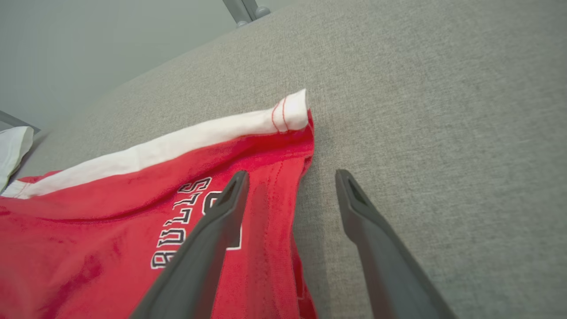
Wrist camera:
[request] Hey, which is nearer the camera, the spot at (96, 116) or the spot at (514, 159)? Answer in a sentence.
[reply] Comparing how far the spot at (96, 116) and the spot at (514, 159) are from the camera, the nearer is the spot at (514, 159).
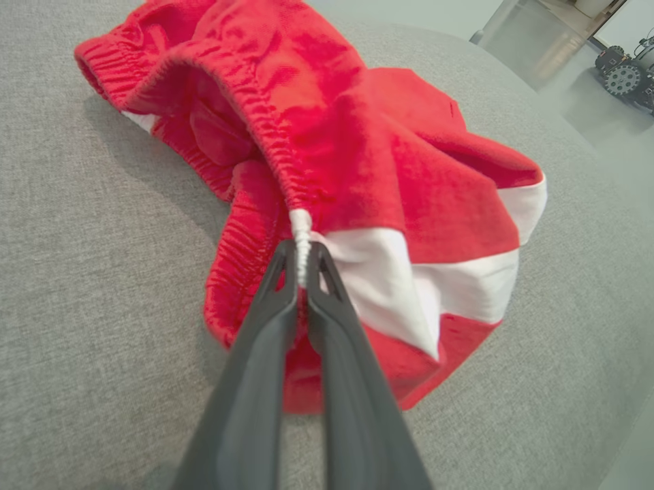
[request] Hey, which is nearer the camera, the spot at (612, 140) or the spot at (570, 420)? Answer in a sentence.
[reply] Comparing how far the spot at (612, 140) and the spot at (570, 420) are from the camera, the nearer is the spot at (570, 420).
